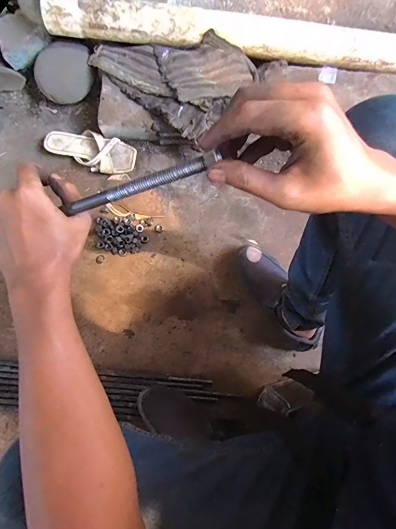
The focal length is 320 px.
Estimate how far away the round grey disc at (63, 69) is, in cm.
84.8
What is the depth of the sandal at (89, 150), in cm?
82.9
